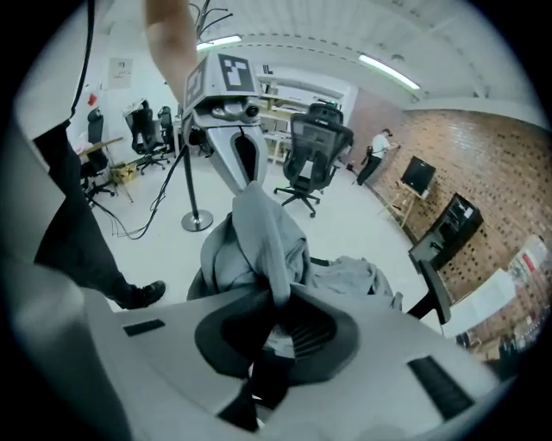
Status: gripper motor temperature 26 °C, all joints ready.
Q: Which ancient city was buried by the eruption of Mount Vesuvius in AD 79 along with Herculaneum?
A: Pompeii
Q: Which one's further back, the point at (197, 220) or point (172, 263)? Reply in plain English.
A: Between the point at (197, 220) and point (172, 263), the more distant from the lens is the point at (197, 220).
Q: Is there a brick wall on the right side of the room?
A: Yes, there is.
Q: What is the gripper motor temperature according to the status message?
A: 26 °C
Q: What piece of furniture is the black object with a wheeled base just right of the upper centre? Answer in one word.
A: Chair
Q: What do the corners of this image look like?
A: The corners are black because the wide, round lens view doesn't fill the frame.
